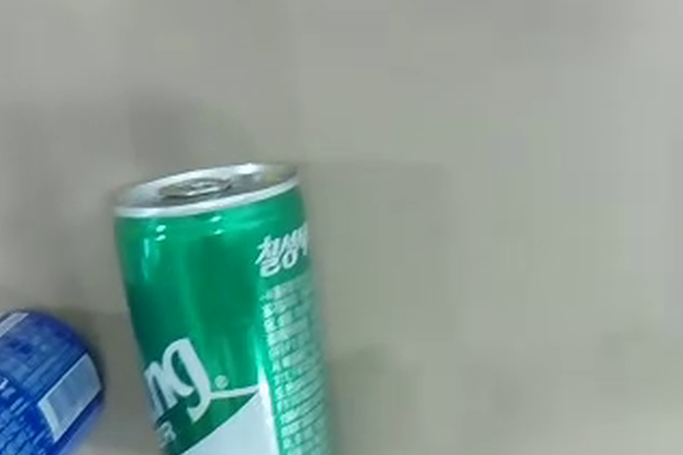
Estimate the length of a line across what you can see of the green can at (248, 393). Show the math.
Real size ≈ 4.8 cm
Endpoints: (153, 411), (324, 379)
Apparent size = sqrt((324 - 153)^2 + (411 - 379)^2) = 174 px
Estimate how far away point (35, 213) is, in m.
0.244
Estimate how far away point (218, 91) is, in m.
0.222
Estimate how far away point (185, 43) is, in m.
0.219
